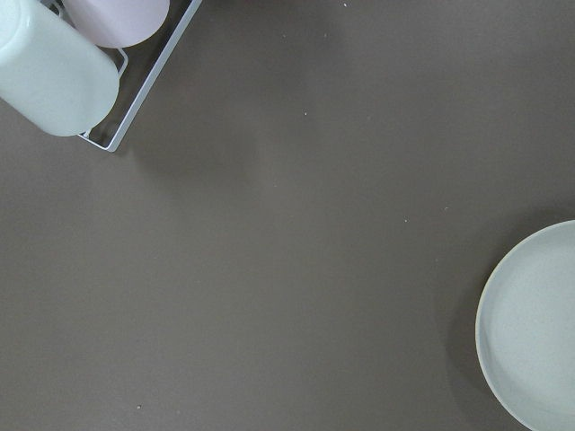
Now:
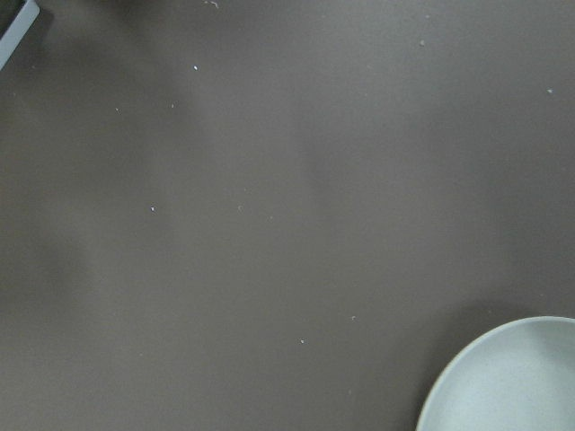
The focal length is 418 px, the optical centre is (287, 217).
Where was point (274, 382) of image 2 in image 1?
[385, 244]
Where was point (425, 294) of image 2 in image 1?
[499, 198]
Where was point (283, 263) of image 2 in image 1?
[399, 167]
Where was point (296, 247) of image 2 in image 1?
[409, 156]
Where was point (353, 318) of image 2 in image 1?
[444, 209]
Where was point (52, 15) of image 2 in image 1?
out of view
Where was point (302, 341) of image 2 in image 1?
[406, 220]
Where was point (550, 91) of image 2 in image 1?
out of view
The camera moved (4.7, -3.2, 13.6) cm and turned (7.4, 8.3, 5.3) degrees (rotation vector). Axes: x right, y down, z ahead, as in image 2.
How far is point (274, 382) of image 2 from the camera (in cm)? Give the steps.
In image 1: (385, 244)
Lens distortion: small
With the camera's turn undone = (385, 244) rotated by (-7.4, -8.3, -5.3) degrees = (328, 291)
Parallax in y = 291 - 382 = -91 px
Pixels from centre = 291 - 217 = 74 px
Depth = (focal length × move down - pixels from centre × move ahead) / parallax = (418 × (-3.2) - 74 × 13.6) / (-91) = (-1337.6 - 1006.4) / (-91) = -2344 / (-91) = 25.8 cm
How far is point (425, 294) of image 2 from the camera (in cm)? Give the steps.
In image 1: (499, 198)
Lens distortion: small
With the camera's turn undone = (499, 198) rotated by (-7.4, -8.3, -5.3) degrees = (428, 236)
Parallax in y = 236 - 294 = -58 px
Pixels from centre = 236 - 217 = 19 px
Depth = (focal length × move down - pixels from centre × move ahead) / parallax = (418 × (-3.2) - 19 × 13.6) / (-58) = (-1337.6 - 258.4) / (-58) = -1596 / (-58) = 27.5 cm
